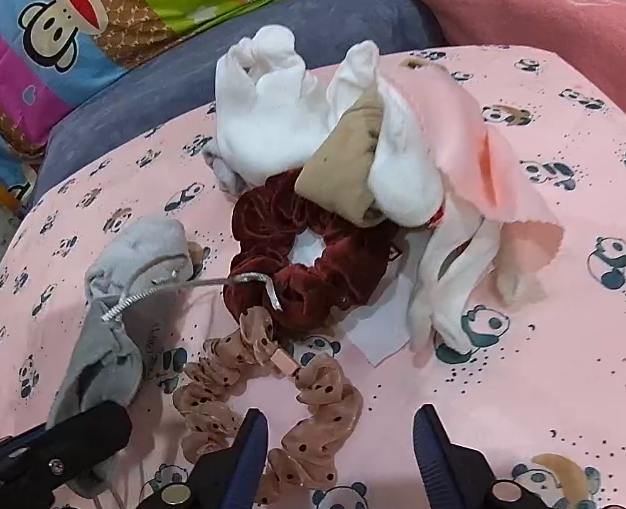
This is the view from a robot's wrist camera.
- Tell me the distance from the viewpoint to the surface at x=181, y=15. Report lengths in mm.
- About 721 mm
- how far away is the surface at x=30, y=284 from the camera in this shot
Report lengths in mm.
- About 299 mm
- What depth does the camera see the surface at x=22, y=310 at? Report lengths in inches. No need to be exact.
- About 11 in
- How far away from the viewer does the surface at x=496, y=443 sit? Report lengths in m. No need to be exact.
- About 0.11 m
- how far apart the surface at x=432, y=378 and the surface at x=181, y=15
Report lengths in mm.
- About 903 mm
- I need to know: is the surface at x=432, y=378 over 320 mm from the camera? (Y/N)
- N
